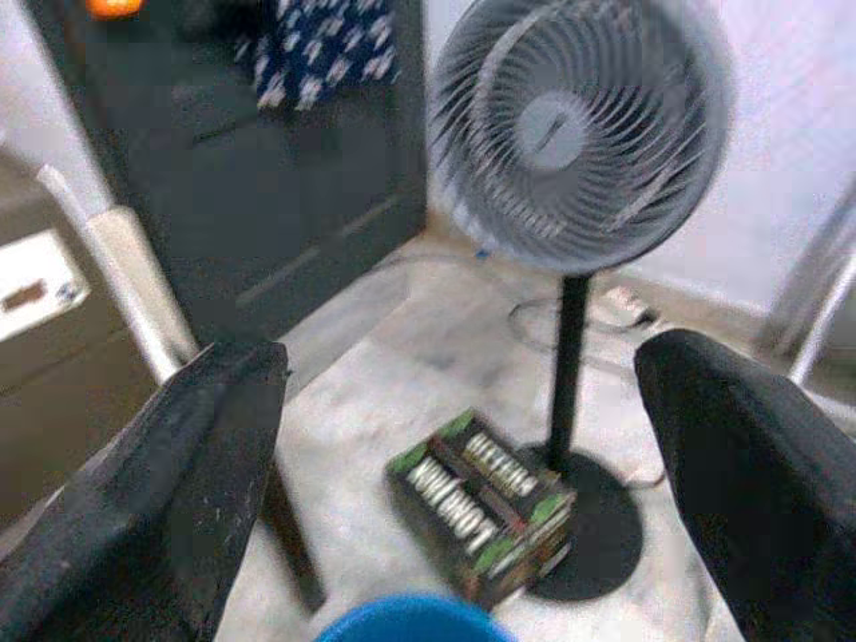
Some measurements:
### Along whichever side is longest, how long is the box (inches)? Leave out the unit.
10.2

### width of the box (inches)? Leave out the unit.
7.2

